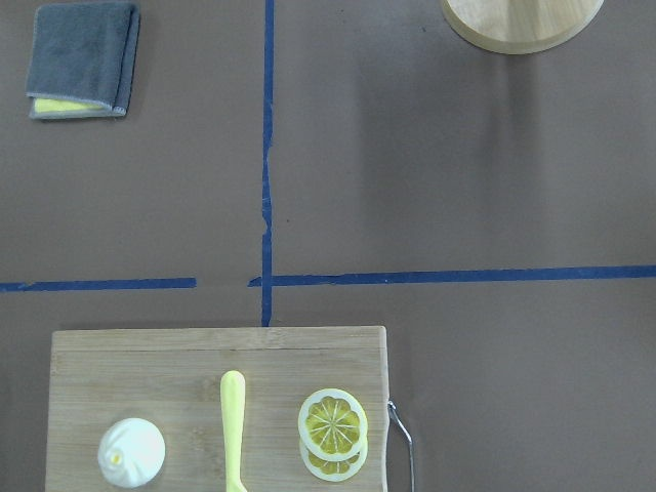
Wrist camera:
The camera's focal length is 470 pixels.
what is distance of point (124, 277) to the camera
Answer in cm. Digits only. 48
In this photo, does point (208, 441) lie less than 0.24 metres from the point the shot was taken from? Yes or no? No.
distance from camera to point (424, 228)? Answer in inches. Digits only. 17
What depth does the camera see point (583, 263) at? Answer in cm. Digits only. 40
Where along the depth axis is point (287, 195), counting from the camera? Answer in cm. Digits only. 46
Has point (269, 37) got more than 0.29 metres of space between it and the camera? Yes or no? Yes.
